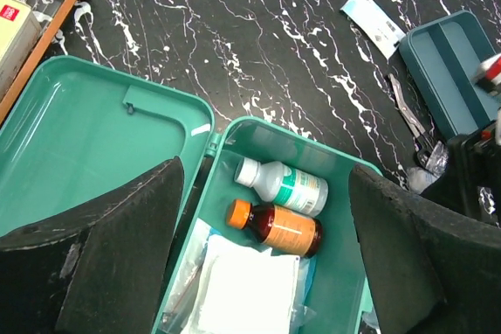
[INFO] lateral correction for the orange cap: left
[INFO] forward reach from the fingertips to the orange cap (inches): 3.1
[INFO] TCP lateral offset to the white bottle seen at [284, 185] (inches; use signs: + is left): -0.8
